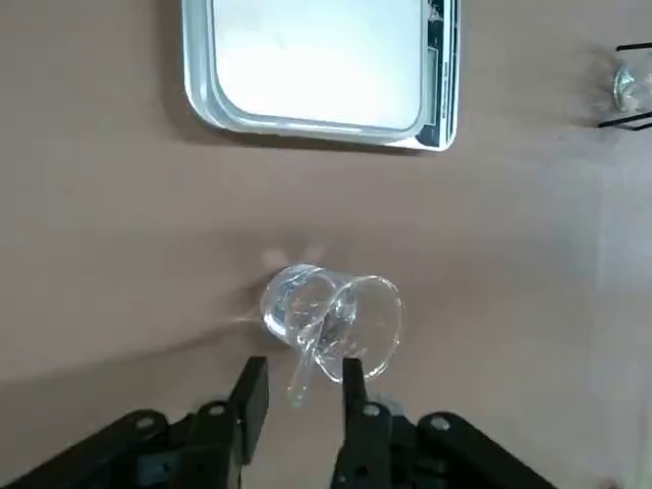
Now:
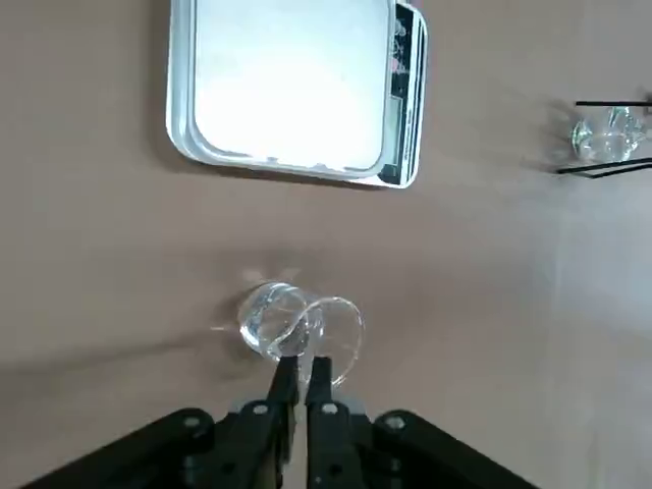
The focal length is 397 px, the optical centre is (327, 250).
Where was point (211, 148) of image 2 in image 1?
[236, 111]
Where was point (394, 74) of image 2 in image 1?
[429, 23]
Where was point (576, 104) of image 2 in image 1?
[617, 49]
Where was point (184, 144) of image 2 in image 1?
[206, 108]
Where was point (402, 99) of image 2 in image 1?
[438, 50]
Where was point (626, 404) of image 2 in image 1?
out of view
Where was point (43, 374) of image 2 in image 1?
[72, 373]
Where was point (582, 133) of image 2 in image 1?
[624, 82]
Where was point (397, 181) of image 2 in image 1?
[436, 143]
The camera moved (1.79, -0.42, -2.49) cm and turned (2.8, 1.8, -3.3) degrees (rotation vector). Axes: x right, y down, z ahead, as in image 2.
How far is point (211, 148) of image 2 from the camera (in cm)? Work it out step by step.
Match in image 1: (236, 111)
Lens distortion: small
Without the rotation = (236, 111) rotated by (-2.8, -1.8, 3.3) degrees = (232, 126)
Shift in y = 126 - 148 = -22 px
Pixels from centre = 126 - 250 = -124 px
Depth = (focal length · move down - pixels from centre · move ahead) / shift = (397 · (-0.42) - (-124) · (-2.49)) / (-22) = (-166.74 - 308.76) / (-22) = -475.5 / (-22) = 21.6 cm
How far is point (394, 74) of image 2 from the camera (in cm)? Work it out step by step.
Match in image 1: (429, 23)
Lens distortion: small
Without the rotation = (429, 23) rotated by (-2.8, -1.8, 3.3) degrees = (425, 55)
Shift in x = 425 - 394 = 31 px
Pixels from centre = 425 - 327 = 98 px
Depth = (focal length · move right - pixels from centre · move ahead) / shift = (397 · 1.79 - 98 · (-2.49)) / 31 = (710.63 - (-244.02)) / 31 = 954.65 / 31 = 30.8 cm
